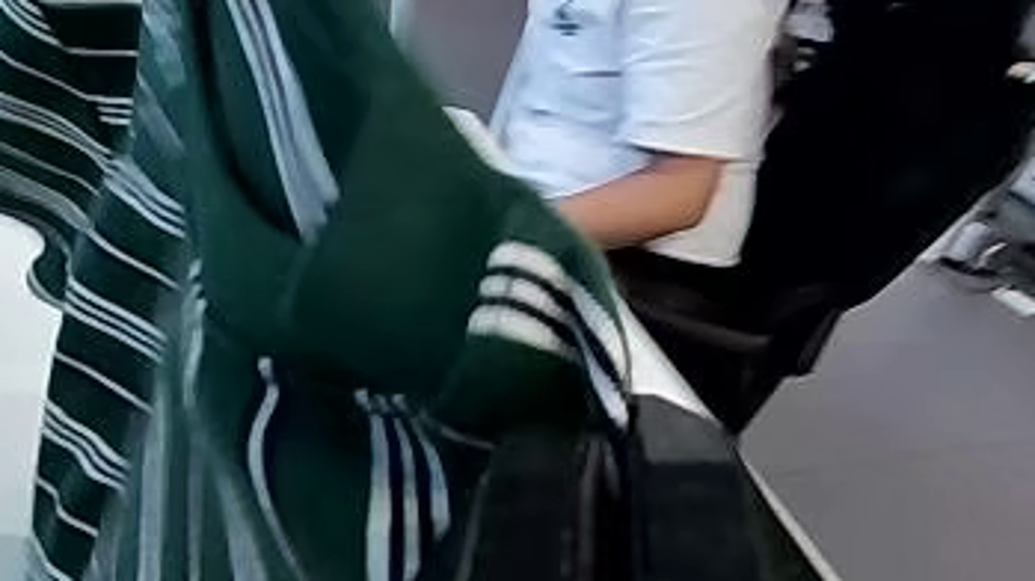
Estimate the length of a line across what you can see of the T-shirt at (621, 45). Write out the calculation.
True span ≈ 28.7 cm
Opposite edges: (528, 19), (765, 87)
Span in pixels = sqrt((765 - 528)^2 + (87 - 19)^2) = 247 px
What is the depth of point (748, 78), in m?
0.95
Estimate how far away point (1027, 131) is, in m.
1.00
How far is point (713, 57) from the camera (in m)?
0.94
